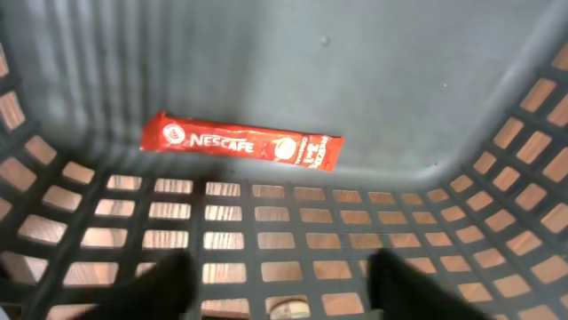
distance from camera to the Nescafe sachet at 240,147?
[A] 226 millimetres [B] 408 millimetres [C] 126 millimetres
A
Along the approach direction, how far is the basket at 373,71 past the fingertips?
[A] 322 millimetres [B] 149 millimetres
B
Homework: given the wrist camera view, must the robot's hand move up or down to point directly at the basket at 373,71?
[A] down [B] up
B
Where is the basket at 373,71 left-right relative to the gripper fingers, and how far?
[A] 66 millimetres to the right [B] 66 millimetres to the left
A
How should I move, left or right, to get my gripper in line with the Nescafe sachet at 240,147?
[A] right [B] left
B
